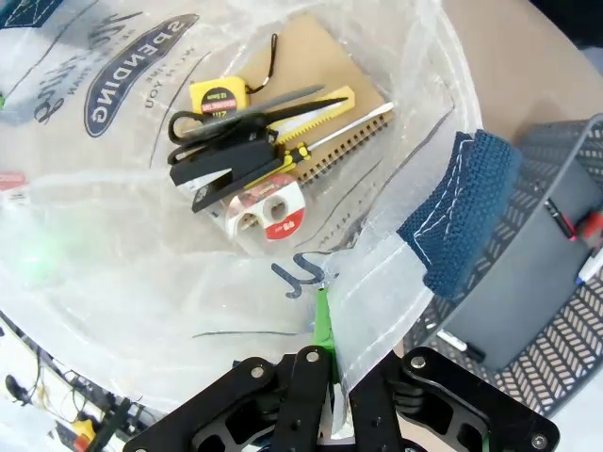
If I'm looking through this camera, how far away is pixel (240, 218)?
Roughly 35.1 cm
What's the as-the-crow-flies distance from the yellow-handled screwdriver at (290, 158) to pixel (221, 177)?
Roughly 7.2 cm
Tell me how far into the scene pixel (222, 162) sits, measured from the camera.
Roughly 31.6 cm
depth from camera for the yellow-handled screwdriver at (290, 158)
Roughly 32.2 cm
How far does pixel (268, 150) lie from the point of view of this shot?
Roughly 30.9 cm
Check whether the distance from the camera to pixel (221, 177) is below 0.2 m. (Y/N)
N
